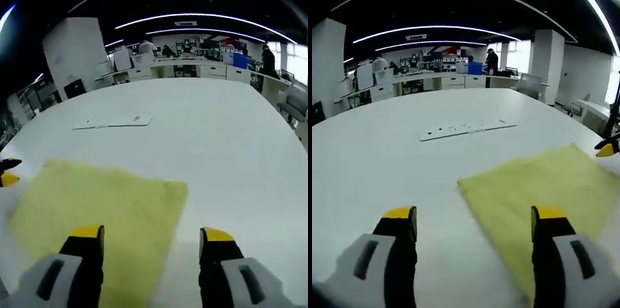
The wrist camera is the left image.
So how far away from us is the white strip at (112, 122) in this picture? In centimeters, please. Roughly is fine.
about 38cm
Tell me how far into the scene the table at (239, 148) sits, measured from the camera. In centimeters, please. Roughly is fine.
about 23cm
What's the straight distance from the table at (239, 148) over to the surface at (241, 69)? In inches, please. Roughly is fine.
about 83in
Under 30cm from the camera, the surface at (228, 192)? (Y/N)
Y
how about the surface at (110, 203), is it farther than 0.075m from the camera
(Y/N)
Y
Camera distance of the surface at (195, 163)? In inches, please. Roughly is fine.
about 9in
